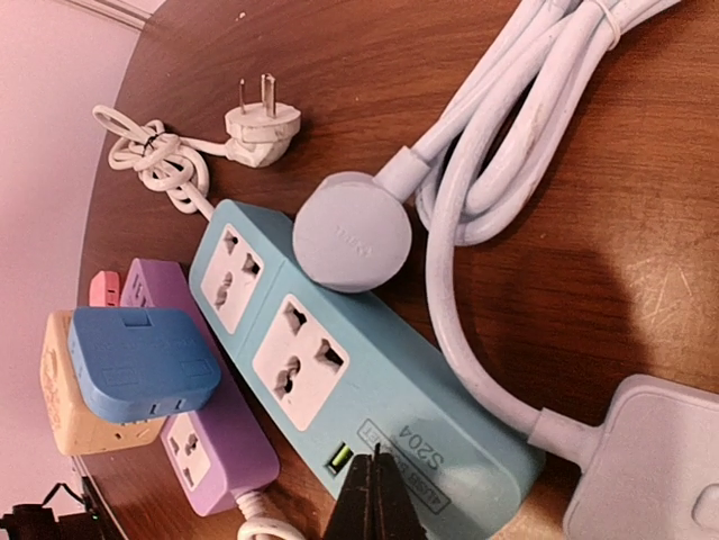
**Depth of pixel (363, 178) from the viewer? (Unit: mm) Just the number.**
115

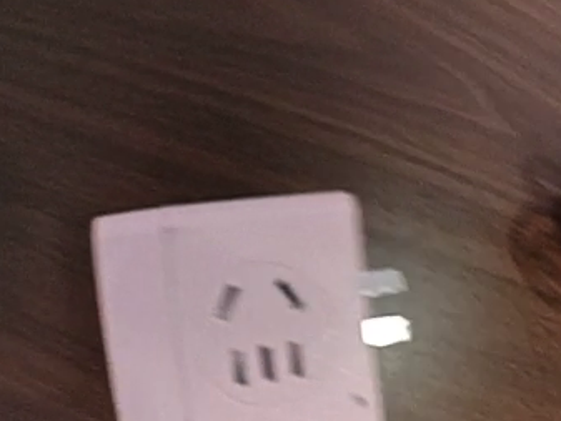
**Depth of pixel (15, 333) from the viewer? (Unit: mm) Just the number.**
167

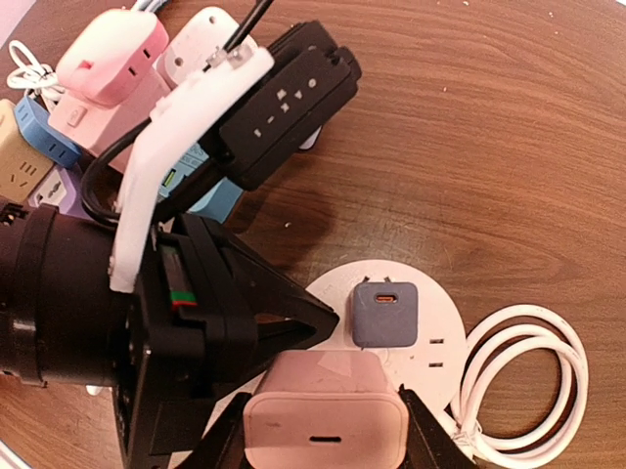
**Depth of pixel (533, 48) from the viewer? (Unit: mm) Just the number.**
241

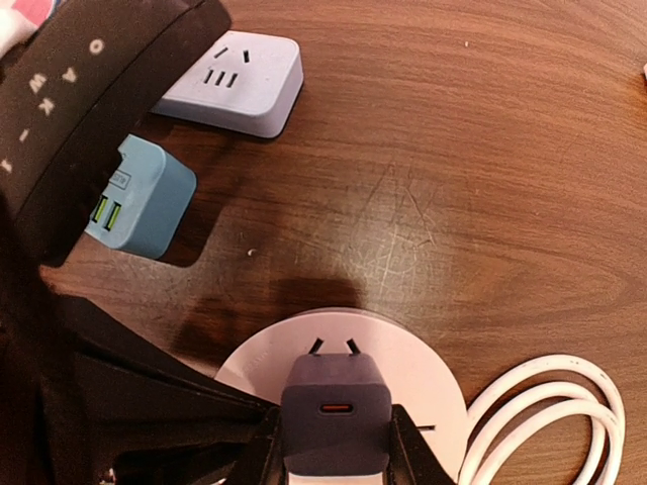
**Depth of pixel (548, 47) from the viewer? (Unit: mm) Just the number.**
160

